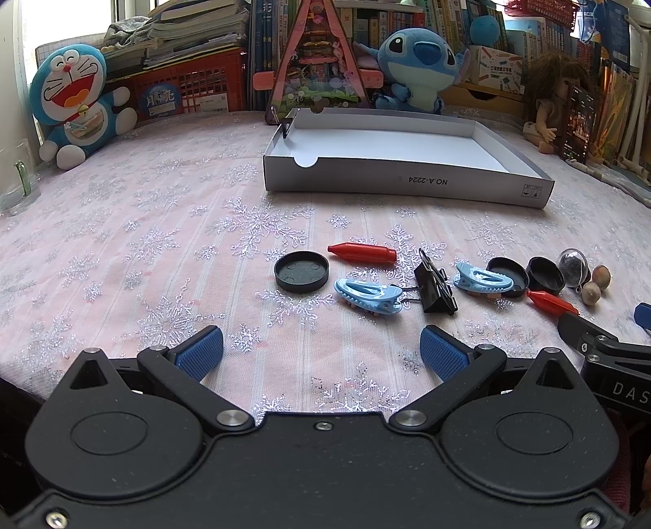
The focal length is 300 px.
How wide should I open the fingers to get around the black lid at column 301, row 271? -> About 3.4 cm.
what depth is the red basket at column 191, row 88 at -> About 51.2 cm.
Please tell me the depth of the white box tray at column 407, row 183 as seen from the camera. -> About 26.4 cm.
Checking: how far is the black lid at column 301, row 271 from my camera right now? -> About 19.1 cm.
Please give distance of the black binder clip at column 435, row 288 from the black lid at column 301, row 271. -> About 8.3 cm.
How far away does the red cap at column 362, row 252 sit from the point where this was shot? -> About 19.9 cm.
